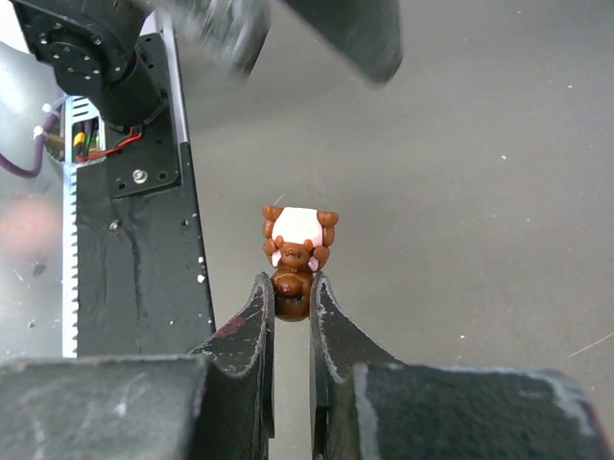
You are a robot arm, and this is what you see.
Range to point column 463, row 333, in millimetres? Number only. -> 294
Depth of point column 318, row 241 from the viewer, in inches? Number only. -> 5.4
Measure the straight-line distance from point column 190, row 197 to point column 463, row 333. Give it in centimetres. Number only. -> 26.6
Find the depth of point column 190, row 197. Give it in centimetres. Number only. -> 35.5
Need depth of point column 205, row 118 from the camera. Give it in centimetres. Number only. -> 38.8
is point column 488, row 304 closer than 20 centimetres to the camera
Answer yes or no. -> no
